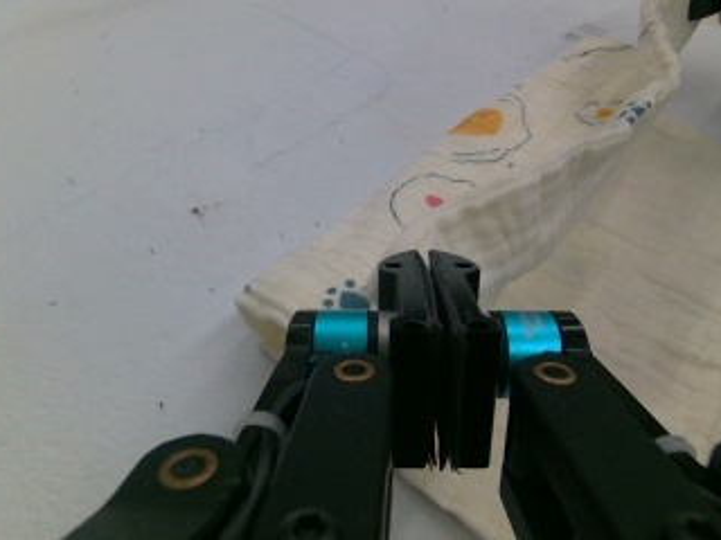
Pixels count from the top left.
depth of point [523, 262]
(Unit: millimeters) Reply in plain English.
Point [523, 262] appears at a camera distance of 190 millimeters.
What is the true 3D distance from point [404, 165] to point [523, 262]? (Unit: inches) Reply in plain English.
The distance from point [404, 165] to point [523, 262] is 3.7 inches.
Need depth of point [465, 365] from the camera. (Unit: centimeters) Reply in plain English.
From the viewpoint of this photo, point [465, 365] is 7.9 centimeters away.
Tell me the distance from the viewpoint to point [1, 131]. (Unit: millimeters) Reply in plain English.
Point [1, 131] has a depth from the camera of 235 millimeters.
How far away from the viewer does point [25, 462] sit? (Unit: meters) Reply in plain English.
In this image, the depth of point [25, 462] is roughly 0.145 meters.
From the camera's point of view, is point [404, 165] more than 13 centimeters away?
yes
